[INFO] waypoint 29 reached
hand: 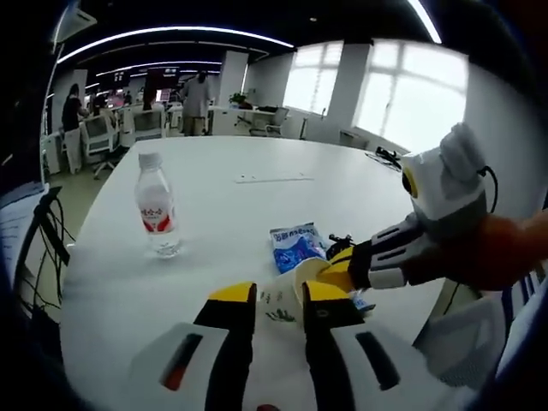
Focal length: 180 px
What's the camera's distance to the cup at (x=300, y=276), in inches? about 6.0 in
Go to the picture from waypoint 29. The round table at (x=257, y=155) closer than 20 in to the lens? no
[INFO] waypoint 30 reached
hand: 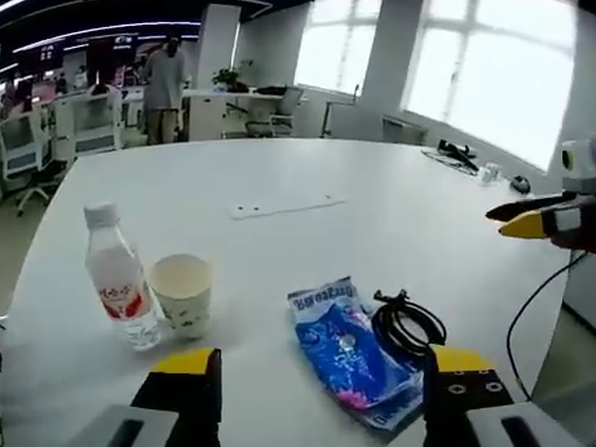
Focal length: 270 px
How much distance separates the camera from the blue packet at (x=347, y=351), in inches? about 10.8 in
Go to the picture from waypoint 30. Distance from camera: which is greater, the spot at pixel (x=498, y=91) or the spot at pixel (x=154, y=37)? the spot at pixel (x=154, y=37)
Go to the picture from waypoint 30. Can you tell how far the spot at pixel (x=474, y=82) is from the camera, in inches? about 77.0 in
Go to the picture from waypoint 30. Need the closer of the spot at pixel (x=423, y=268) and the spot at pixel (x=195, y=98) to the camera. the spot at pixel (x=423, y=268)
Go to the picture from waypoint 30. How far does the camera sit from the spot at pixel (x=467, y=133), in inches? about 84.0 in
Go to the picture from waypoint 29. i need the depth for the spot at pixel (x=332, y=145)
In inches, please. about 53.7 in
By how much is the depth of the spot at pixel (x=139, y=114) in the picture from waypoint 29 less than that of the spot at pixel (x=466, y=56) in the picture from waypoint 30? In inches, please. 19.8 in
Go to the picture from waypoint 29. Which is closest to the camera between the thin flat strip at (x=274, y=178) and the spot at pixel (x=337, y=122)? the thin flat strip at (x=274, y=178)
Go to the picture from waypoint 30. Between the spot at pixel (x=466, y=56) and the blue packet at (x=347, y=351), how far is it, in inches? about 114.5 in
